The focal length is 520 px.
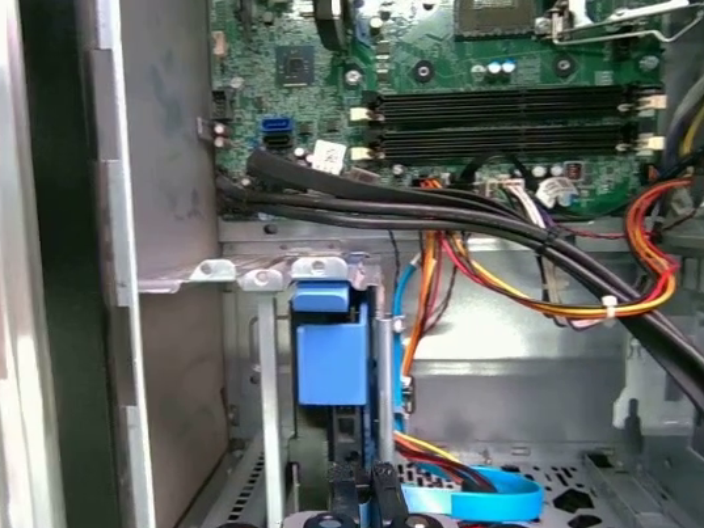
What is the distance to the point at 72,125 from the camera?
0.15 metres

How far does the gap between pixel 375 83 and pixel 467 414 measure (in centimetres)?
20.6

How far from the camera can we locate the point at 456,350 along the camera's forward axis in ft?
1.05

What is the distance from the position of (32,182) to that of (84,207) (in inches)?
0.69

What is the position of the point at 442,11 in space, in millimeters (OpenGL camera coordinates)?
(49, 137, -286)

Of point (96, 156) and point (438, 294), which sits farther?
point (438, 294)

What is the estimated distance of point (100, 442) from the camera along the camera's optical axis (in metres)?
0.15

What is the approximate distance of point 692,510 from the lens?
0.26 metres

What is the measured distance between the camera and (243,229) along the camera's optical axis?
31.3 centimetres

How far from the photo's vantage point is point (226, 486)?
0.26 m

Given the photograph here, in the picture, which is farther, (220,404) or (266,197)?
(220,404)

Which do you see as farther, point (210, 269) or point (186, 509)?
point (186, 509)

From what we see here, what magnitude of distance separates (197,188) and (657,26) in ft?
0.84

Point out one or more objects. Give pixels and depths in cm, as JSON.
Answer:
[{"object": "disk", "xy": [332, 366], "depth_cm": 16.4}]

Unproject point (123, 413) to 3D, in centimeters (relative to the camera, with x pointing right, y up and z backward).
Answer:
(-7.2, -4.7, -15.8)

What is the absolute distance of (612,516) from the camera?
0.851 ft

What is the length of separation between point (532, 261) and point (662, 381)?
0.09 meters

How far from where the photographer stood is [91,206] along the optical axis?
0.485 feet
